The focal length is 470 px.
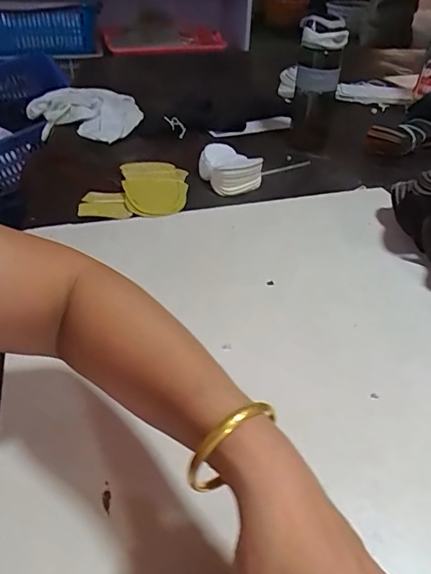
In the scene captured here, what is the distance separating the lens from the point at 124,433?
1.360 ft

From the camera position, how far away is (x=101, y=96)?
1063 mm

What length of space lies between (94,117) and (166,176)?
12.69 inches

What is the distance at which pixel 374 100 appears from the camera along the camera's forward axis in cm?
119.0

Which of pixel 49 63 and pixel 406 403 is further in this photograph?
pixel 49 63

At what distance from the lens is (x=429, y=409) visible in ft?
1.440

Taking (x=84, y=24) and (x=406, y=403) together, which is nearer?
(x=406, y=403)

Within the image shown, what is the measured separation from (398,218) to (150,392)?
509mm

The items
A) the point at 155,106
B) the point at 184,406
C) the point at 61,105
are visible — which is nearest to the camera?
the point at 184,406

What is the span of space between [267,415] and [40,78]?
2055 millimetres

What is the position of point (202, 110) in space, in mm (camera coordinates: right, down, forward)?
(-29, -402, 1074)

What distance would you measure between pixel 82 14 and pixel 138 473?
2.104 meters

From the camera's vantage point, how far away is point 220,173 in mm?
757

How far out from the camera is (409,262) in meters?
0.627

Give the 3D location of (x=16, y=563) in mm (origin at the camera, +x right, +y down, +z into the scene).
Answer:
(-140, 195, 331)

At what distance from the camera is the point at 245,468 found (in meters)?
0.238

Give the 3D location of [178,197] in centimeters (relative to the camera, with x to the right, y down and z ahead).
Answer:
(-6.0, -14.5, 76.5)

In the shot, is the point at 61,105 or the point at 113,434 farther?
the point at 61,105

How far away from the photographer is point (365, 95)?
3.996 ft

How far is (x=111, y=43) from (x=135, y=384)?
225.6cm

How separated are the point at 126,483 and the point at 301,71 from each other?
30.26 inches

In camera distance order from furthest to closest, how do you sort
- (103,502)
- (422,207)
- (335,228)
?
(335,228) > (422,207) > (103,502)

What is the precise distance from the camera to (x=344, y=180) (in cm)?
82.6
